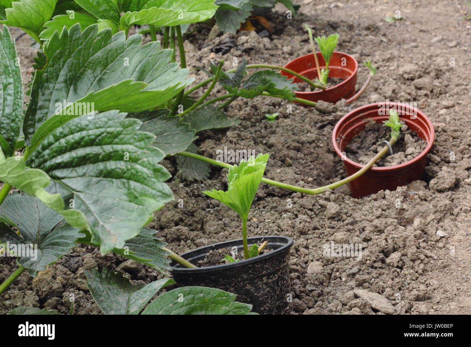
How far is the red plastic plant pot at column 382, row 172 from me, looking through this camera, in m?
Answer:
0.64 metres
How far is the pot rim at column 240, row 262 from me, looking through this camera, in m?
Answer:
0.47 metres
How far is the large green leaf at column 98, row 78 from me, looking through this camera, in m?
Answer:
0.45 metres
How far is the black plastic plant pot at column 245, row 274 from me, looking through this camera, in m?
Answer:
0.48 metres
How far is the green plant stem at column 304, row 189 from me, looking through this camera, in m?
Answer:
0.59 metres
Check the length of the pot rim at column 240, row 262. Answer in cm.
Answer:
9 centimetres
